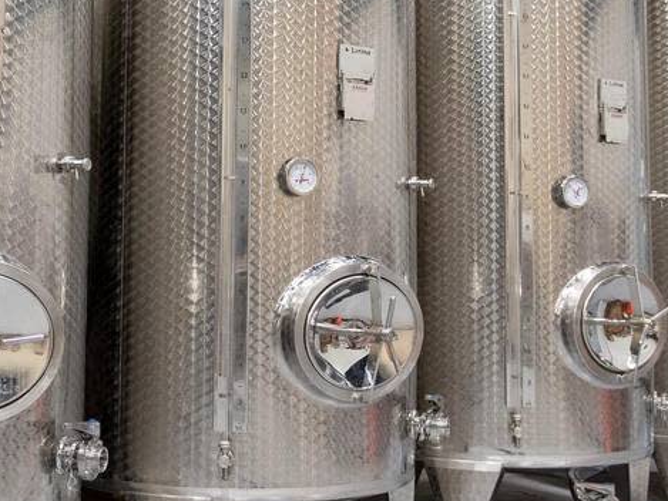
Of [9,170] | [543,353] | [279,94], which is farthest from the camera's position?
[543,353]

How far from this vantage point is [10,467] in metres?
3.18

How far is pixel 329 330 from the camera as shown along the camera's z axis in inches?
144

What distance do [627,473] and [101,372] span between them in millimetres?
1913

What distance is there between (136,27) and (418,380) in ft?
4.98

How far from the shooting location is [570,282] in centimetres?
443

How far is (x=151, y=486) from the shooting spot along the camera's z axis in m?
3.70

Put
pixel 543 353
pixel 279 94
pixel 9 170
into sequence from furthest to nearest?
pixel 543 353
pixel 279 94
pixel 9 170

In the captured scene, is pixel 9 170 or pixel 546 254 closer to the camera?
pixel 9 170

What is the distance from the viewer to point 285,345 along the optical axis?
3676 mm

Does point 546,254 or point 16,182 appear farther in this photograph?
point 546,254

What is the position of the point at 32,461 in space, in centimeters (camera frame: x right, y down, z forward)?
(-73, 51, 324)

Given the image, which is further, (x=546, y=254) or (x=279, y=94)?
(x=546, y=254)

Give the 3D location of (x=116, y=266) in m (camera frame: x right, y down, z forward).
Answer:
(-0.62, 0.05, 3.82)

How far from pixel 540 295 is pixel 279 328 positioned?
109cm

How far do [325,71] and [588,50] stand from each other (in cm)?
116

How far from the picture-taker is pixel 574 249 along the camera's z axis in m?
4.45

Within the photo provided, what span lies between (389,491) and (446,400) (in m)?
0.52

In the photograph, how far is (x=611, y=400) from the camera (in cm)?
451

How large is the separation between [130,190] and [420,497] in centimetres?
196

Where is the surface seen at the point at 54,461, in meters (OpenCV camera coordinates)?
(-0.68, 0.51, 3.30)

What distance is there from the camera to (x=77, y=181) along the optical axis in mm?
3365

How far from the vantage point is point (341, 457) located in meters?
3.79
